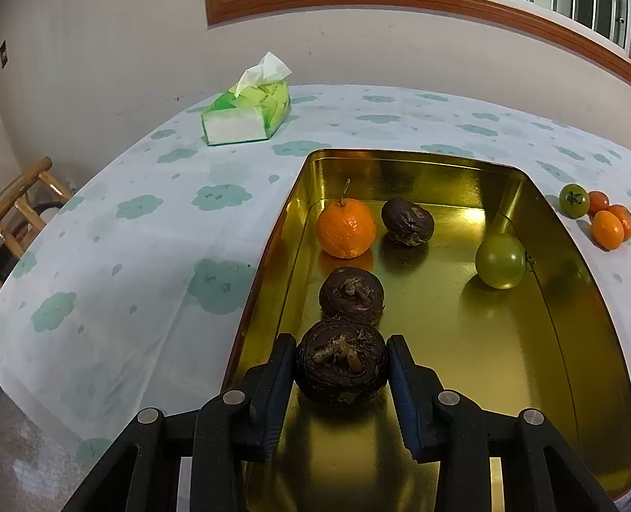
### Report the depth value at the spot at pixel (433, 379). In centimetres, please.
Around 8.1 centimetres.

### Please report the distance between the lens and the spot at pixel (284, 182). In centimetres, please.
Around 27.9 centimetres.

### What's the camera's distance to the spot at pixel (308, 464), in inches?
Around 4.3 inches.

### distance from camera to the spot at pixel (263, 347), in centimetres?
Around 13.0 centimetres.

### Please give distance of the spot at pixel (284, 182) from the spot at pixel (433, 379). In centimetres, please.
Around 23.7 centimetres.

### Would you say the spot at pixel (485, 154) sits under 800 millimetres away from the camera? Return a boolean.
True

